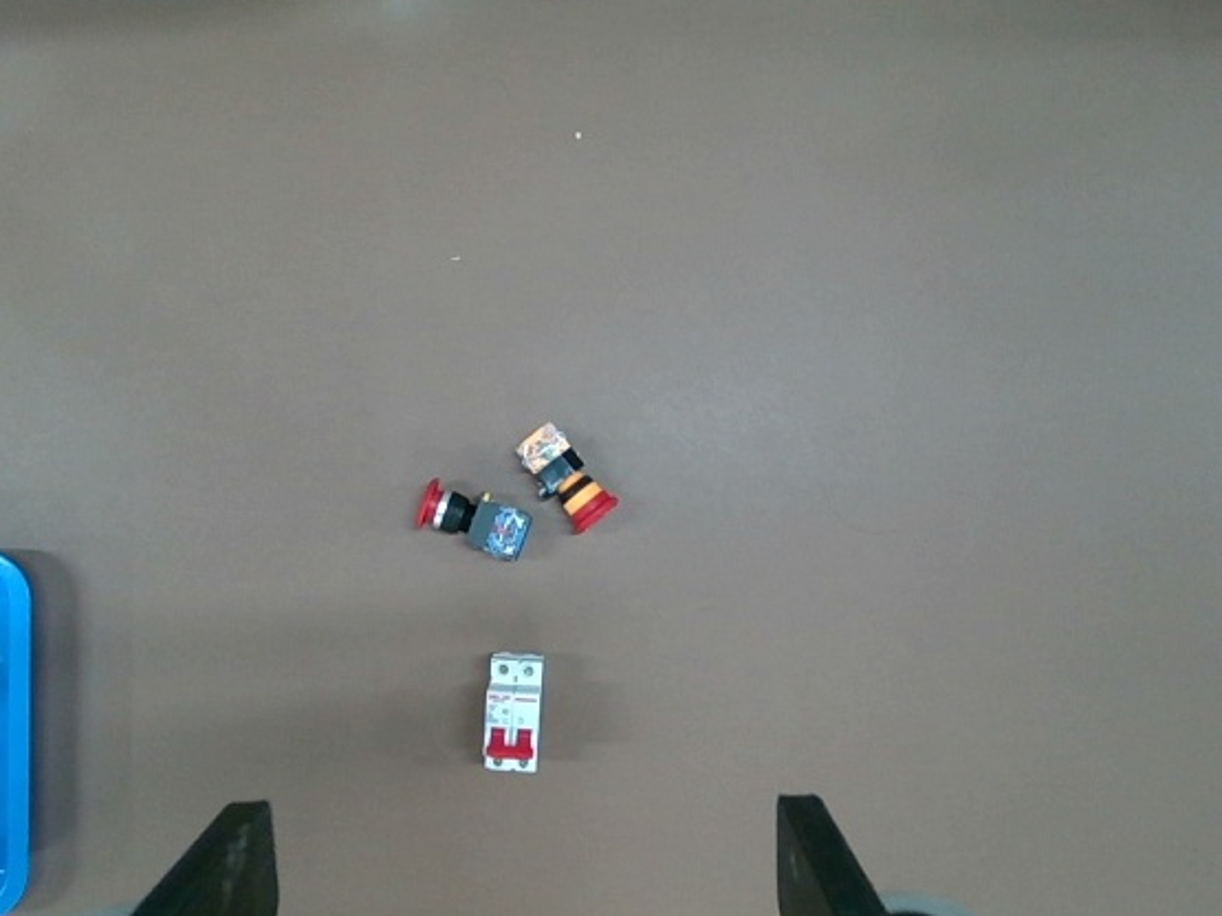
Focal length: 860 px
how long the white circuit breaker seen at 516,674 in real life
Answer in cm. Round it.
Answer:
8 centimetres
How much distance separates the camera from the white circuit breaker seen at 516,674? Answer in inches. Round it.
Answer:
23 inches
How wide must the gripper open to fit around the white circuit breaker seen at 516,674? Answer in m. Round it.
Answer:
0.04 metres
